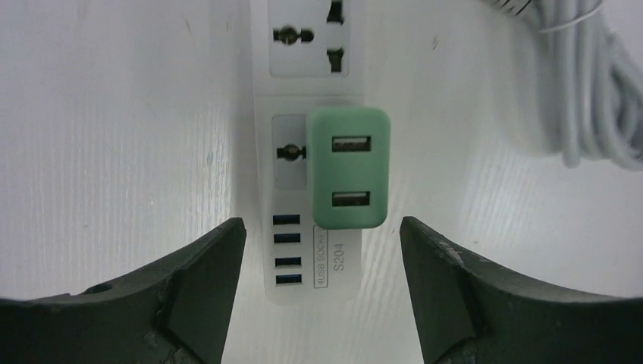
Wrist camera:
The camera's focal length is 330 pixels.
Q1. How far into the scene is the white power strip at [303, 266], counting from the camera? No need to be exact.
A1. 161 millimeters

Q2. How far from the camera would you say the green plug at [349, 169] is? No need to be exact.
A2. 105 millimeters

Q3. In the actual world, the white power strip at [303, 266] is how far from the green plug at [349, 169]? No need to be exact.
A3. 74 millimeters

Q4. Which is closest to the camera between the spot at pixel [86, 48] and the spot at pixel [380, 328]?
A4. the spot at pixel [86, 48]

